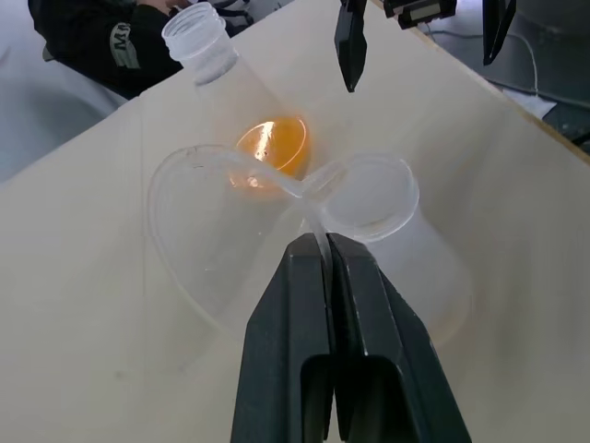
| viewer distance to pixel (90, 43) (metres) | 0.86 |
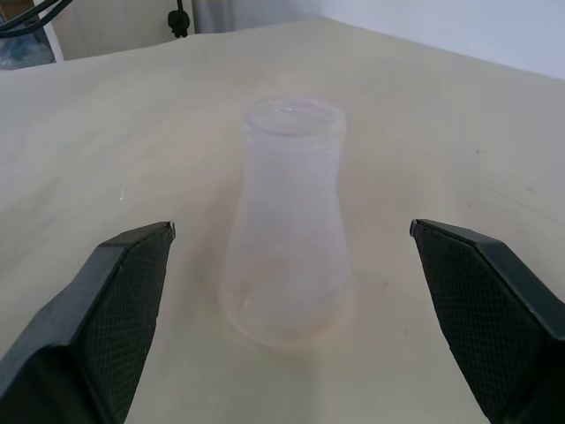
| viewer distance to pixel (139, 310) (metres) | 0.07 |
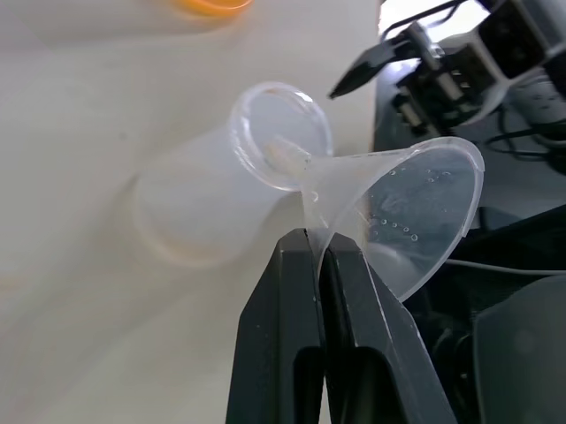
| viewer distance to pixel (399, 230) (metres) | 0.13 |
